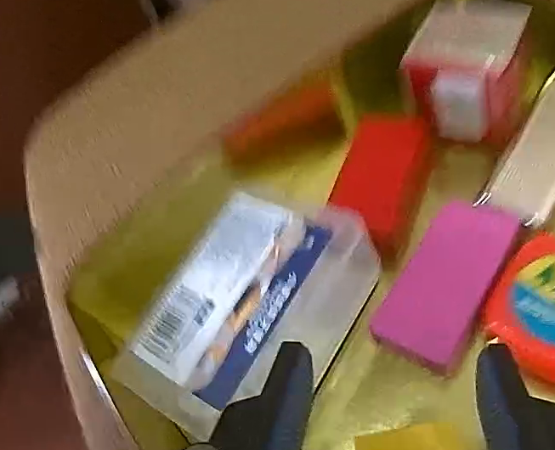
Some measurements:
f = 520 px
Order the spot at <377, 377> and the spot at <116, 177> by distance to the camera: which is closest?
For the spot at <377, 377> versus the spot at <116, 177>, closer to the camera is the spot at <377, 377>.
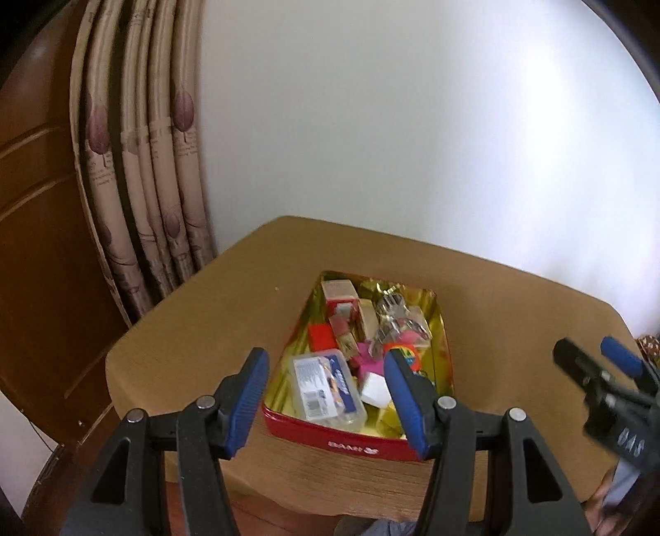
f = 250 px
Order the spot at <147, 266> and the spot at <449, 134> by distance to the camera: which is closest?
For the spot at <147, 266> versus the spot at <449, 134>, closer to the camera is the spot at <449, 134>.
